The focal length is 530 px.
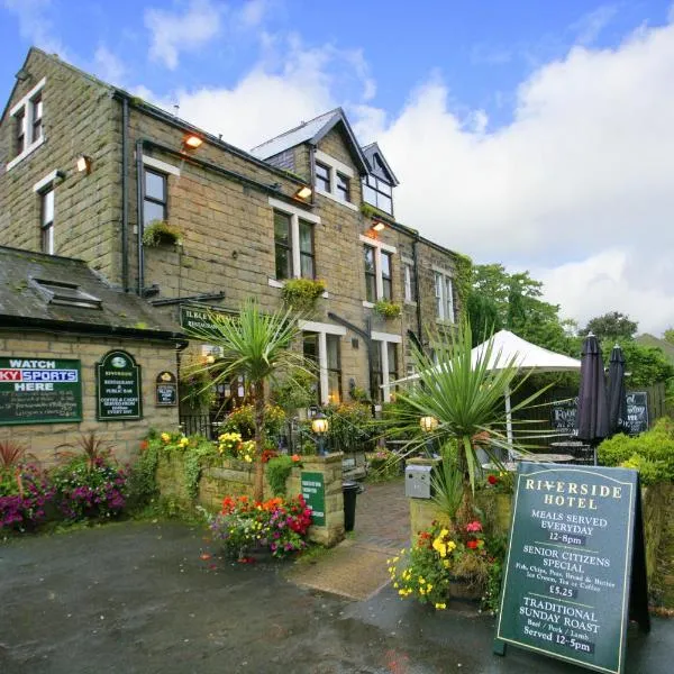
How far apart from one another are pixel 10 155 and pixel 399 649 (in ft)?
50.5

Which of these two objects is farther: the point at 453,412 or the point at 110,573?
the point at 110,573

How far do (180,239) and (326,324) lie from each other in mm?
4933

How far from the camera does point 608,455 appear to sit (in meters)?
6.25

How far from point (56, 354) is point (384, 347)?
35.2 feet

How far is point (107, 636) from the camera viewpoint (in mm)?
4090

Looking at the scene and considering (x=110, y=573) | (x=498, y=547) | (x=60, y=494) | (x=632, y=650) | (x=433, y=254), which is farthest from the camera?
(x=433, y=254)

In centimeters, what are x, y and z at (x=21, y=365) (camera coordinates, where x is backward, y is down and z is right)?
(-772, 42, -458)

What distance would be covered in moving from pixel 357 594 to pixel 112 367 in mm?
5782

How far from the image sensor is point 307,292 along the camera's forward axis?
1407 centimetres

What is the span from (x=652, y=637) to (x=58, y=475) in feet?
23.8

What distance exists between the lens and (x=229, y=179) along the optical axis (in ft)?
42.1

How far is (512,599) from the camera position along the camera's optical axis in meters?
3.73

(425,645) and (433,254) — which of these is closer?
(425,645)

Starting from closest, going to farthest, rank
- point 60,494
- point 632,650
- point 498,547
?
point 632,650
point 498,547
point 60,494

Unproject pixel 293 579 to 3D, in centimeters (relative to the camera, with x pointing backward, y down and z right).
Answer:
(-522, 238, -42)

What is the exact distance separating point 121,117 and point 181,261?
316cm

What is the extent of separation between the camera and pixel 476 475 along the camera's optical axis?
4965 mm

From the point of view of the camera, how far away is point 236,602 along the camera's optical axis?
468 cm

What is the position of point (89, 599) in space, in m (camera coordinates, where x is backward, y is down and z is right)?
(-4.86, 2.40, -2.26)

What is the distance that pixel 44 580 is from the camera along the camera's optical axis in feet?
17.6

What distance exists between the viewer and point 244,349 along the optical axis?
20.1 feet
